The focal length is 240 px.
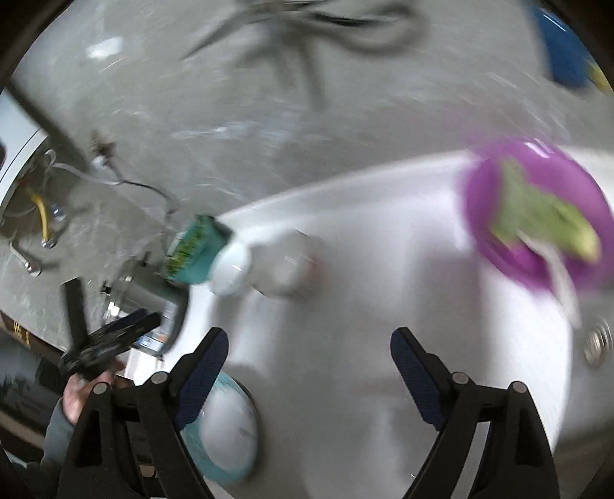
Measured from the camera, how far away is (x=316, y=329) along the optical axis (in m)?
0.289

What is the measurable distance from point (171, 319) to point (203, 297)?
3.98 inches

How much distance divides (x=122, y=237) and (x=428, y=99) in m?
0.778

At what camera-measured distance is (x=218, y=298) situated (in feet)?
1.512

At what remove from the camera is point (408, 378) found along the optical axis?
3.33 inches

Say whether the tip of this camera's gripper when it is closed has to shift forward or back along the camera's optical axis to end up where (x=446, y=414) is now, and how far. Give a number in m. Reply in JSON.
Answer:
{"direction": "back", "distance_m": 0.075}

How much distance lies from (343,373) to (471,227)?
7.92 inches

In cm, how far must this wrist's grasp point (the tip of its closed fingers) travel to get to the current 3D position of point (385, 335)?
14.0

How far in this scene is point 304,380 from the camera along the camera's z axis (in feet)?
0.852

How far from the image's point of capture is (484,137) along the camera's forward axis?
0.659ft

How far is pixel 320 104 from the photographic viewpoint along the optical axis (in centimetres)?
25.2

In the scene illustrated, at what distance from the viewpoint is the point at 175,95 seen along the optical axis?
0.858ft

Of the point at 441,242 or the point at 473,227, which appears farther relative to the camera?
the point at 441,242

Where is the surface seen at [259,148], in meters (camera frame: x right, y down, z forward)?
(-0.072, -0.190, 0.344)

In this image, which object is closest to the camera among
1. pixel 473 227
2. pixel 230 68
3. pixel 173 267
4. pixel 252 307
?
pixel 473 227

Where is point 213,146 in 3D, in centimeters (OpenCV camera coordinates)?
(-15.9, -20.8, 35.5)

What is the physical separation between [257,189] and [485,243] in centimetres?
38.5

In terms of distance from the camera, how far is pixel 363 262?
29.5cm

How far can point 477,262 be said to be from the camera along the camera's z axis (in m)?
0.204

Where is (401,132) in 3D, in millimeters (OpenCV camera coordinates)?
(126, -171, 249)

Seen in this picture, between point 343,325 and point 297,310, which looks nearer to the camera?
point 343,325

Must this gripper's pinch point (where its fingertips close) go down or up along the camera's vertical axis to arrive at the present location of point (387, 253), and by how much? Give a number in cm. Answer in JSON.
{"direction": "up", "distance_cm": 5.2}

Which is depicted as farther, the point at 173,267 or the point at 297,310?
the point at 173,267

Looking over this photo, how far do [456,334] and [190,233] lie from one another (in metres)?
0.577

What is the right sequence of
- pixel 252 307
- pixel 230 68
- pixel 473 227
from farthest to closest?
pixel 252 307, pixel 230 68, pixel 473 227

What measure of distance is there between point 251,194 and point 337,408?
0.397m

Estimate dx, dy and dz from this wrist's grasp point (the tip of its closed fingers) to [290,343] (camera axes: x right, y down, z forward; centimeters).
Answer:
(-2.0, 6.7, 17.1)
